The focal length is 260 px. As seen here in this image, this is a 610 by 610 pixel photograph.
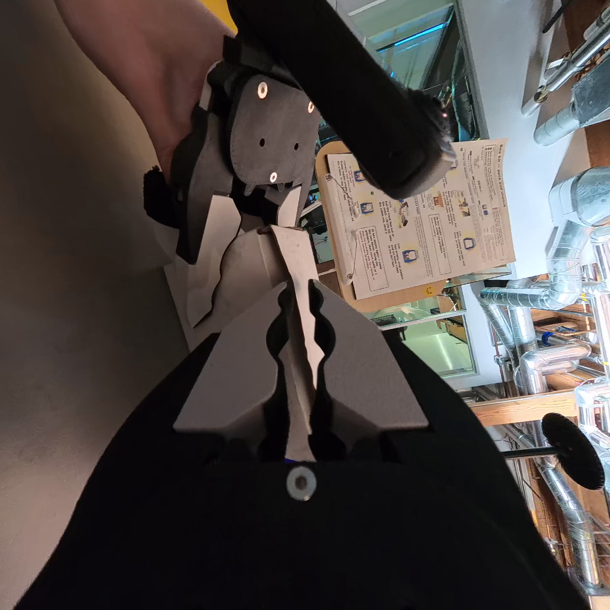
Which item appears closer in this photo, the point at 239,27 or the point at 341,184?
the point at 239,27

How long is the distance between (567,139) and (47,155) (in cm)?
362.0

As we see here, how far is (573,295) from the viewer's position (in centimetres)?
225.4

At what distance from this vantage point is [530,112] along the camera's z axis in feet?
7.557

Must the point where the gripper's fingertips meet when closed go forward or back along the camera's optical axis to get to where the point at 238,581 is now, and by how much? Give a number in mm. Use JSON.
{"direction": "back", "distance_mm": 114}

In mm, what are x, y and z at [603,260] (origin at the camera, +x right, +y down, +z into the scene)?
(2392, -358, 2053)

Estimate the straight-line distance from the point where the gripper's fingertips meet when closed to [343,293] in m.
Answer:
0.358

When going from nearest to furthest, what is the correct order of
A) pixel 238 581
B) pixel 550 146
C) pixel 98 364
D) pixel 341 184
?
pixel 238 581 < pixel 98 364 < pixel 341 184 < pixel 550 146

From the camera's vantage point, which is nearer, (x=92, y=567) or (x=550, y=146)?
(x=92, y=567)

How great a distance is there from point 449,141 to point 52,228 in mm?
187

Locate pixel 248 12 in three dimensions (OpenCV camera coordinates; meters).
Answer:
(-0.022, -0.114, 0.100)

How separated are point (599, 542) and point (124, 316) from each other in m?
5.286

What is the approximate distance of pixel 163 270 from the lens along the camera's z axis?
20.2 centimetres

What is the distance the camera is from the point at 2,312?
106 millimetres

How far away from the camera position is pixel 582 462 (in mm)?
1465

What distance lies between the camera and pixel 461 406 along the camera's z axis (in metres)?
0.068

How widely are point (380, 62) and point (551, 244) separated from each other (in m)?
3.311

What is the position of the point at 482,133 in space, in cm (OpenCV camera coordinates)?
(173.6, -167.7, 250.4)

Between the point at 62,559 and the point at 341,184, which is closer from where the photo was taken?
the point at 62,559

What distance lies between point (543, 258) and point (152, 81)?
330.3 cm

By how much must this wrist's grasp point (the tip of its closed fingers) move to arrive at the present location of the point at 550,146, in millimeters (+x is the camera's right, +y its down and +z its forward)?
(2256, -1445, 2198)

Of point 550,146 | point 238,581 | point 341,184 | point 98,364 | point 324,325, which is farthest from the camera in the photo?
point 550,146

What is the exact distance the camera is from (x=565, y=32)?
7.431 ft

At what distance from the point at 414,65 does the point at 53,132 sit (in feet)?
17.355

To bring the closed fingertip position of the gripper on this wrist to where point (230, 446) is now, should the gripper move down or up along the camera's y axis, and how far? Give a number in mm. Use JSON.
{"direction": "down", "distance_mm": 46}

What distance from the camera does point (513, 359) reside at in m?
3.332

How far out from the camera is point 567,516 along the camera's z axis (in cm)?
297.5
